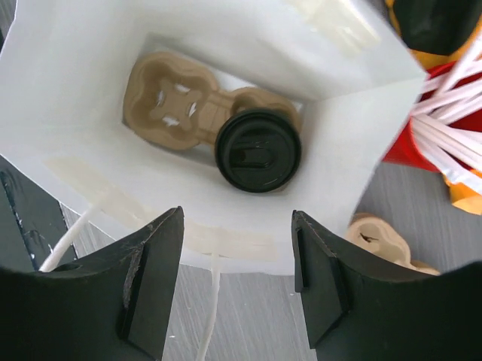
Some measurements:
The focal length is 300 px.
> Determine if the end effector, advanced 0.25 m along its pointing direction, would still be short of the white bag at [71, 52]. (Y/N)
N.
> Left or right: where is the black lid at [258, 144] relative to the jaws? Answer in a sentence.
To reach the black lid at [258, 144], the hand has to go right.
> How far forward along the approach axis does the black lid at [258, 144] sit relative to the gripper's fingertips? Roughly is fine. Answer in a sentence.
For the fingertips to be even with the black lid at [258, 144], the arm must advance 13 cm.
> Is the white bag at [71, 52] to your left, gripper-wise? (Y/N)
Y.
